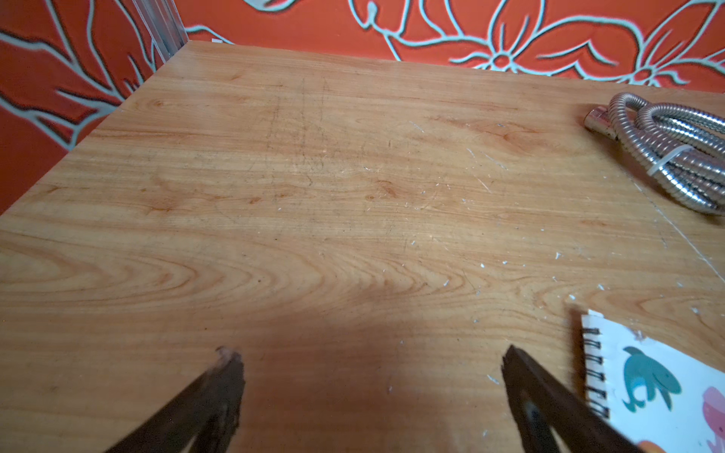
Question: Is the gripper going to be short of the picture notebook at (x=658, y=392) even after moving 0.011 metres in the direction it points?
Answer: Yes.

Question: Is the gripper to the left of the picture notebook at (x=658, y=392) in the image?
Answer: Yes.

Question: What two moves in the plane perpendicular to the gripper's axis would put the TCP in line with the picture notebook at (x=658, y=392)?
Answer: 0.162 metres to the right, 0.054 metres down.

